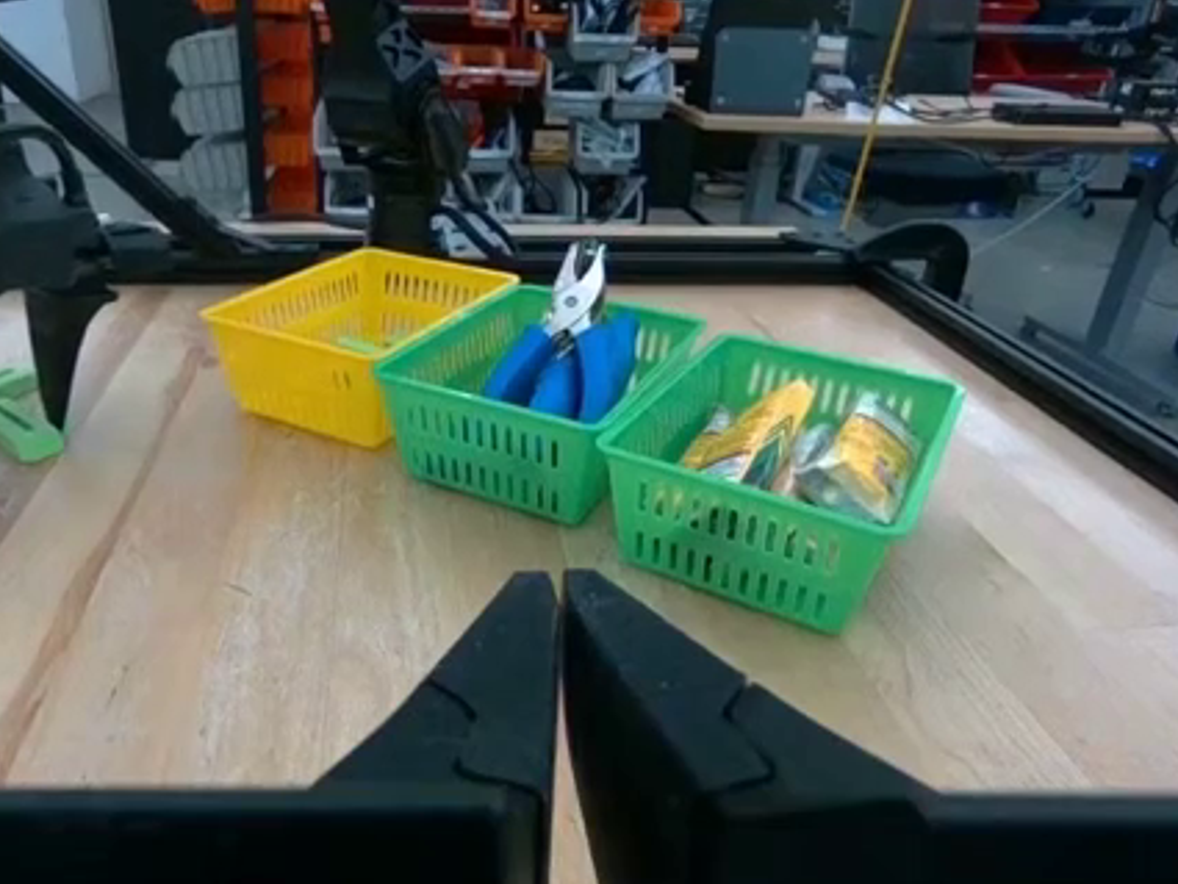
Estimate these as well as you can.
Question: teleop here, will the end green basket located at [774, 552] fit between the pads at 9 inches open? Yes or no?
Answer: Yes

